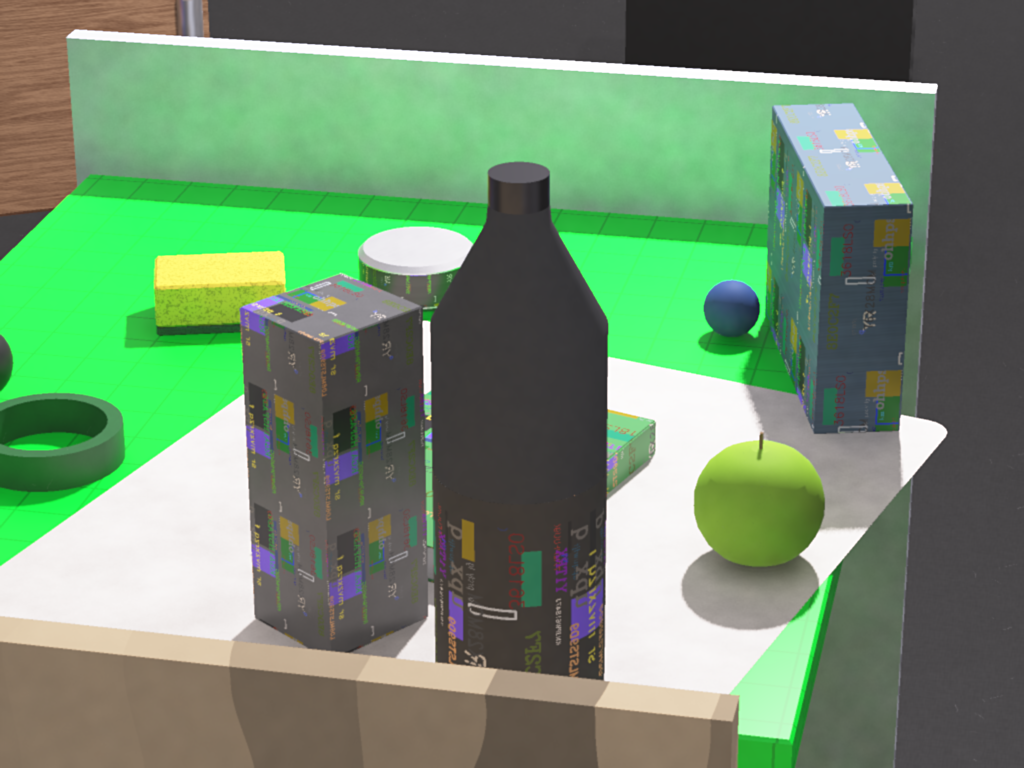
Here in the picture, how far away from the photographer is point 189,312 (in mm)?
1935

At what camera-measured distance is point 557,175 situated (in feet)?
7.065

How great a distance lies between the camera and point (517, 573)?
137.6 centimetres

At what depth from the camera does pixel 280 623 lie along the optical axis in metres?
1.556

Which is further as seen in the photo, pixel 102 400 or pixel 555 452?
pixel 102 400

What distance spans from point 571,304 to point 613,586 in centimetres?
31.0

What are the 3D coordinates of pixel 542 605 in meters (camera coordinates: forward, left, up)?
(1.386, -0.015, -0.110)

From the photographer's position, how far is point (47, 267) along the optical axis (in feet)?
6.751

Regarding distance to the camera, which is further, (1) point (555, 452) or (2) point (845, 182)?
(2) point (845, 182)

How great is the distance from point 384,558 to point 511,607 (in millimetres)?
166

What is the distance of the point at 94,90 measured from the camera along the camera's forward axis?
220.8 centimetres

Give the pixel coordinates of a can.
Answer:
[413, 263]

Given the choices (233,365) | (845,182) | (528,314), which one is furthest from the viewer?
(233,365)

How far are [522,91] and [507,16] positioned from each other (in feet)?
11.834

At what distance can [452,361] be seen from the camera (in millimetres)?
1345

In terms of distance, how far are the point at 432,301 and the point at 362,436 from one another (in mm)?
487

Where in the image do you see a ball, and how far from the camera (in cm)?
(731, 308), 191.1 cm

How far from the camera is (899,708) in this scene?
3.218 metres

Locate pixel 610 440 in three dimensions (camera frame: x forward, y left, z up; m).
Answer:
(1.730, -0.061, -0.035)
